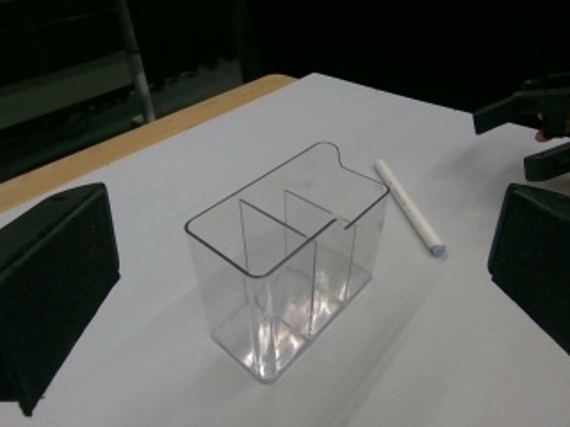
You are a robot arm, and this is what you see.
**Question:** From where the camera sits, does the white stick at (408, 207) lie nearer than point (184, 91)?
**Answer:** yes

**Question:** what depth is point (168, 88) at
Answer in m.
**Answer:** 2.472 meters

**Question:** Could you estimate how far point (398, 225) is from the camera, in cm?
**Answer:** 36.8 centimeters

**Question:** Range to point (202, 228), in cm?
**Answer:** 22.5 centimeters

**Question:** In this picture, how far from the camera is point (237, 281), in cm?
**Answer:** 19.6 centimeters

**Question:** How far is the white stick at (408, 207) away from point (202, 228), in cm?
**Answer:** 22.0 centimeters

